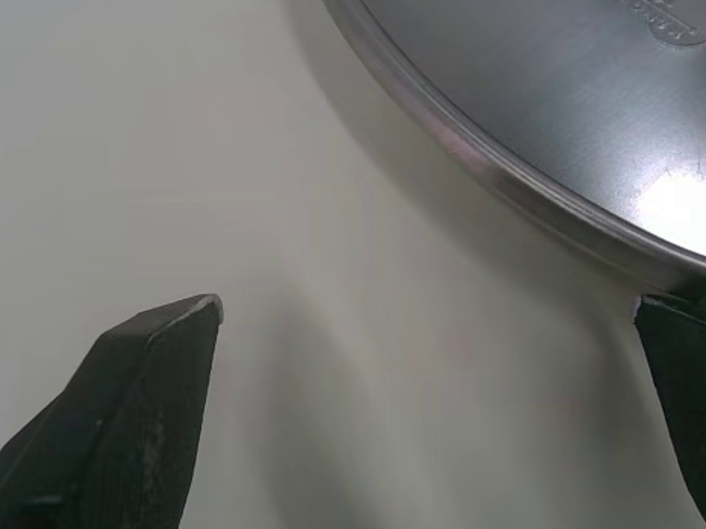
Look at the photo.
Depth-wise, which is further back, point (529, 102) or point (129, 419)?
point (529, 102)
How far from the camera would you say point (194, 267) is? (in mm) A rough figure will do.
130 mm
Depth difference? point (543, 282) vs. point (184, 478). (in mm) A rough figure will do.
26 mm
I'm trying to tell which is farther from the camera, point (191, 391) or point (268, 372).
point (268, 372)
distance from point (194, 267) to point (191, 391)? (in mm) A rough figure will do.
46 mm
